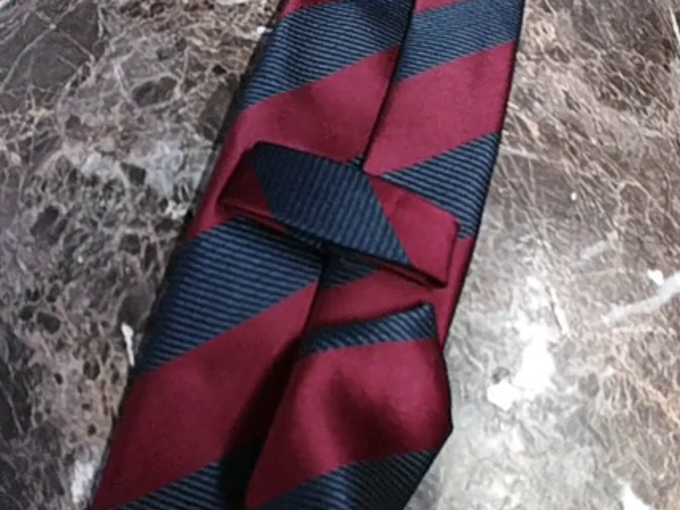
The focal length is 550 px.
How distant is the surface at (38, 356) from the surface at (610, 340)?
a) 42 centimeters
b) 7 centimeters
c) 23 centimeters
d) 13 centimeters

d

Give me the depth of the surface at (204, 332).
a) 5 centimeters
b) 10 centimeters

b

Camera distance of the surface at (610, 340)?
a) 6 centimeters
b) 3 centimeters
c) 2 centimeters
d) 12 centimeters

d

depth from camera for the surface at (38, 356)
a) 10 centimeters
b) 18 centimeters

a

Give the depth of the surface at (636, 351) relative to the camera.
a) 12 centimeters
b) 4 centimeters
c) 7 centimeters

a

